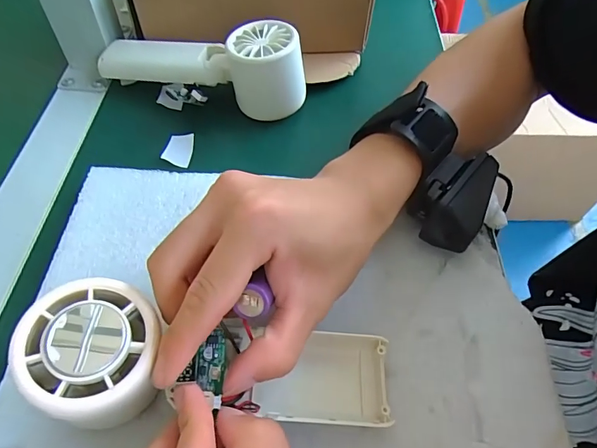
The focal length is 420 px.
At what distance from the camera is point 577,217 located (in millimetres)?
1263

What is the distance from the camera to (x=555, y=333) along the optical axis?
0.31 metres

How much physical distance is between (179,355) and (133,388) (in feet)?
0.07

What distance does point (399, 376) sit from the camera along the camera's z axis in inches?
8.72

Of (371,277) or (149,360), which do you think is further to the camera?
(371,277)

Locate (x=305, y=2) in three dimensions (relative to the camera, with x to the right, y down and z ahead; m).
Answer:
(0.006, -0.184, 0.352)

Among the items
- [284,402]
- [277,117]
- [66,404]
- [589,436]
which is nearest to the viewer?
[66,404]

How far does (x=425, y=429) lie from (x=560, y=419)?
0.221ft

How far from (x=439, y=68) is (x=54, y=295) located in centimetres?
28.2

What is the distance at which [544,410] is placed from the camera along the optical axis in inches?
8.32

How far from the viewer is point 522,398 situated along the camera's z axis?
21.4cm

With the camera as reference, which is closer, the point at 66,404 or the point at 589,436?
the point at 66,404

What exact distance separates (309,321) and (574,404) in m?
0.20

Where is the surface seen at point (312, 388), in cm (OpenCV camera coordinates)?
(0.7, 8.2, 21.0)

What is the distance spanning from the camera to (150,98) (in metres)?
0.34

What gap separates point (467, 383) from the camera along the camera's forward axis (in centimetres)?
21.9

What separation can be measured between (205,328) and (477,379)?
5.75 inches

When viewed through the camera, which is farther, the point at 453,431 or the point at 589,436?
the point at 589,436

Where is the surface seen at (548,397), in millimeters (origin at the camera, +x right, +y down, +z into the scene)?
(127, 88, 216)

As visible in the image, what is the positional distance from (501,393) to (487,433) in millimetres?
22

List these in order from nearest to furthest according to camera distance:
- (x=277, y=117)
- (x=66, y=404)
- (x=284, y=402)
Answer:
(x=66, y=404) < (x=284, y=402) < (x=277, y=117)

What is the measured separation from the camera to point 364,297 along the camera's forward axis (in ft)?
0.81

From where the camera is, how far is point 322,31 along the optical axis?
0.37 metres
